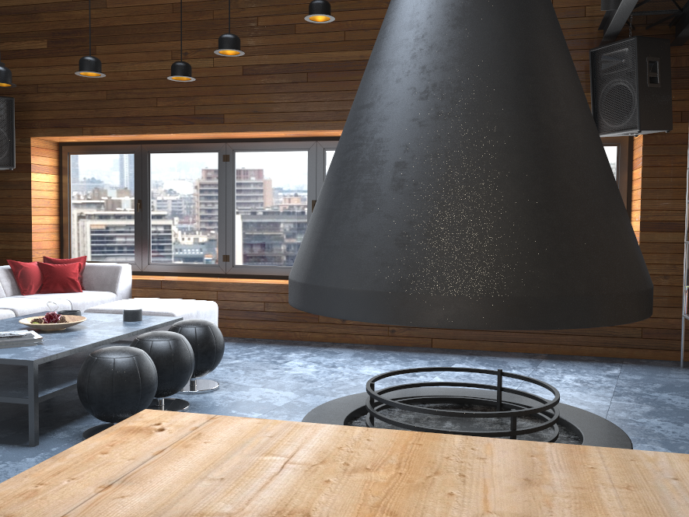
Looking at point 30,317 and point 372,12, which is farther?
point 372,12

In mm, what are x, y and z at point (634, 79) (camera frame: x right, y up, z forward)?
(2132, 1317, 5093)

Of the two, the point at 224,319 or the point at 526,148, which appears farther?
the point at 224,319

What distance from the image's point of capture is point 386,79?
2105 millimetres

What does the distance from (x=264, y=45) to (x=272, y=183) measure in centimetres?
135

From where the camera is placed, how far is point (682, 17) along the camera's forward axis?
5.36 meters

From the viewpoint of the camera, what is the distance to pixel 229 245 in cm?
708

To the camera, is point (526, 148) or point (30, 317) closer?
point (526, 148)

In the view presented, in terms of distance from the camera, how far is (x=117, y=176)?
24.1ft

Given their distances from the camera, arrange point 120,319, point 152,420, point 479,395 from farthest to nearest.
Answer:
point 120,319 > point 479,395 > point 152,420

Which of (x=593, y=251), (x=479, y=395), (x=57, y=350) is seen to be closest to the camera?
(x=593, y=251)

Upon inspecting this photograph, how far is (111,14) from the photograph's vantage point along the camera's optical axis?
6.76 meters

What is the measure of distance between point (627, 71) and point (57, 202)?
5783mm

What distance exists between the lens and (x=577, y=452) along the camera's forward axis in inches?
48.1

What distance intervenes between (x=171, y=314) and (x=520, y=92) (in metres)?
3.74

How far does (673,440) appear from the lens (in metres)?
3.62

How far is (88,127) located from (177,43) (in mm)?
1253

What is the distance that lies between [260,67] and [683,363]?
174 inches

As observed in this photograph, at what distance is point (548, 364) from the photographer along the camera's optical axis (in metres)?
5.53

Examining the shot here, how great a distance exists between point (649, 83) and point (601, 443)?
373cm

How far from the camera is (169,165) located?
23.6 ft

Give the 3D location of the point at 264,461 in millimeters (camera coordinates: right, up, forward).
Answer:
(-134, -341, 1158)

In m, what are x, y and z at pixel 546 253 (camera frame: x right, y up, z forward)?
(0.53, 0.01, 1.83)
